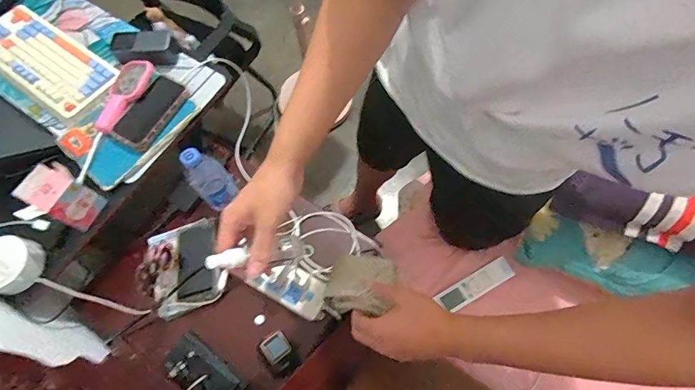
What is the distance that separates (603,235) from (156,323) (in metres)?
0.888

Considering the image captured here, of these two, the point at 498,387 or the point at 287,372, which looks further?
the point at 498,387

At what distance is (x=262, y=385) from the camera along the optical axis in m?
0.706

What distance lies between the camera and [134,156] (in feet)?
2.489

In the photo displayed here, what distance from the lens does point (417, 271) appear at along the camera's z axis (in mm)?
916

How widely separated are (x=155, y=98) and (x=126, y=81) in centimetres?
6.9

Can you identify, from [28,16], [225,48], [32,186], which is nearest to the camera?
[32,186]

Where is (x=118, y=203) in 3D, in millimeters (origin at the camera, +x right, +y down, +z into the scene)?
(-433, 17, 757)

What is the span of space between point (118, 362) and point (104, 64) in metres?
0.597

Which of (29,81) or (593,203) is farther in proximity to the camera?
(29,81)

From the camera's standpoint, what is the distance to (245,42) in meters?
1.245

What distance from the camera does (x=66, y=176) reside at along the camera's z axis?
25.98 inches

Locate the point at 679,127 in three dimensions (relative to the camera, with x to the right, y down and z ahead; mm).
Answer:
(211, -43, 255)

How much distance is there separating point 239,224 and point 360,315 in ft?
0.644

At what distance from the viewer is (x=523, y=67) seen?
0.326 meters

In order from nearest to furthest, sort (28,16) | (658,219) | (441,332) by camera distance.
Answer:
(441,332), (658,219), (28,16)

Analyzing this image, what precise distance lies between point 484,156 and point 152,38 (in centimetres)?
71.8

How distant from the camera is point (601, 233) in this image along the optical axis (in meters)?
0.791

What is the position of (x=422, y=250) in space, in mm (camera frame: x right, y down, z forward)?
(176, 129, 934)

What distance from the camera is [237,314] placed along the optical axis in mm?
785

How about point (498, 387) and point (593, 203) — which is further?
point (498, 387)

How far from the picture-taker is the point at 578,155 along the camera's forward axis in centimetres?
42.0

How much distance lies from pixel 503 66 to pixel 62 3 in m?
1.054
